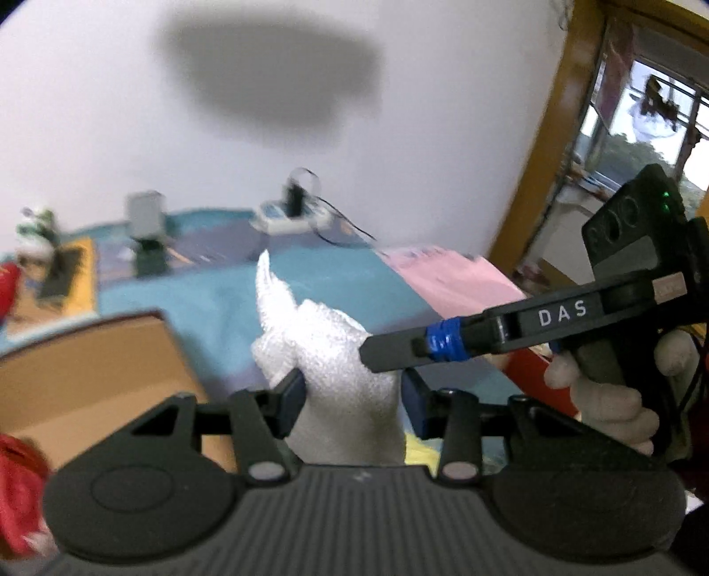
the spot at pixel (286, 202) or the white foam sheet seen at (336, 367) nearer camera:
The white foam sheet seen at (336, 367).
the spot at pixel (512, 36) to the bed seen at (221, 301) depth separation:
0.285m.
nearer the camera, the spot at pixel (564, 250) or the spot at pixel (290, 174):
The spot at pixel (290, 174).
depth at the spot at pixel (116, 107):
0.395m.
lens-to-spot at pixel (630, 396) distance:
0.118m.
depth at the spot at pixel (337, 339):
0.149m.
